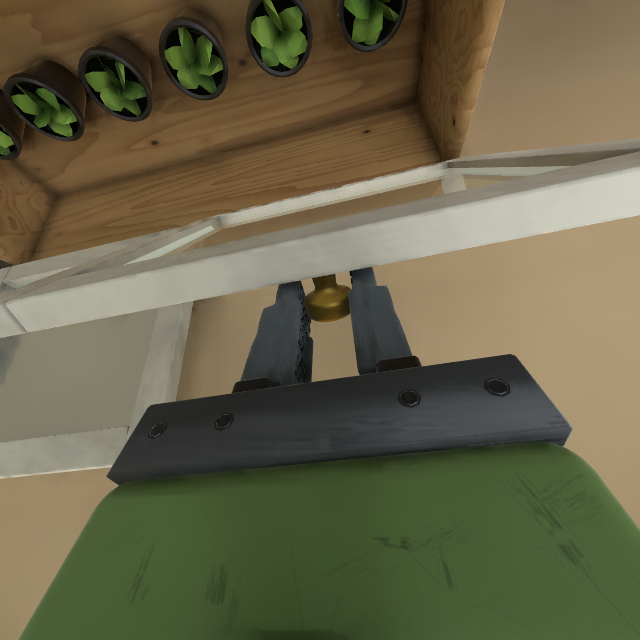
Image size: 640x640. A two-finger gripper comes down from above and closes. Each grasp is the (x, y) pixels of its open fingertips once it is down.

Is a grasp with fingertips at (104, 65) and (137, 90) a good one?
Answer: No

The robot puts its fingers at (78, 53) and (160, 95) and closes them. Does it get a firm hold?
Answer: Yes

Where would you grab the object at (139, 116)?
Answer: [[78, 46], [157, 104]]

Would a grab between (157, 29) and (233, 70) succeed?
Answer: Yes

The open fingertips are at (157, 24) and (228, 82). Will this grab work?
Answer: Yes

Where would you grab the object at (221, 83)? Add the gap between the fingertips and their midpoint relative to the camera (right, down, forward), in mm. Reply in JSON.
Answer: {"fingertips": [[157, 29], [232, 75]], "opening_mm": 90, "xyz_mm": [-160, -346, 358]}

